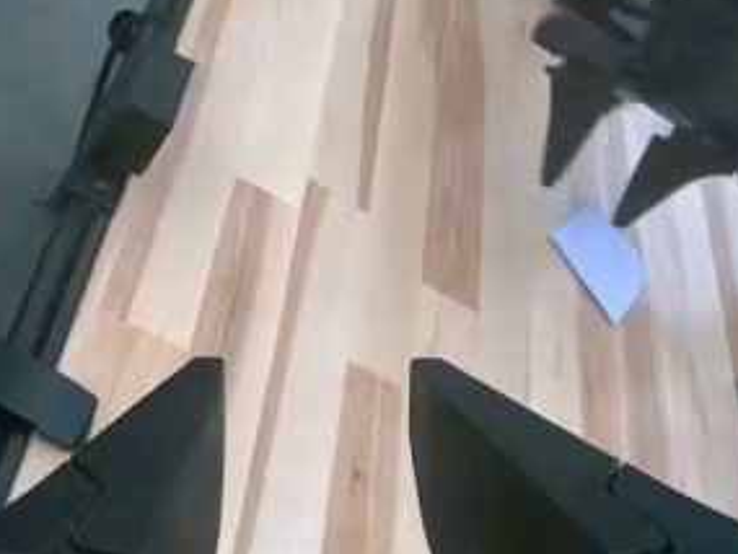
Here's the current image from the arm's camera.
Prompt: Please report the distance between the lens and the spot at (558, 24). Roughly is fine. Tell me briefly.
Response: Close to 54 centimeters.

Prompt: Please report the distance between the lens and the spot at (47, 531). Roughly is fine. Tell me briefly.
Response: Close to 6 centimeters.

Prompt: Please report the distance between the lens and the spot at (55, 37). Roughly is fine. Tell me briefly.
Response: Close to 149 centimeters.

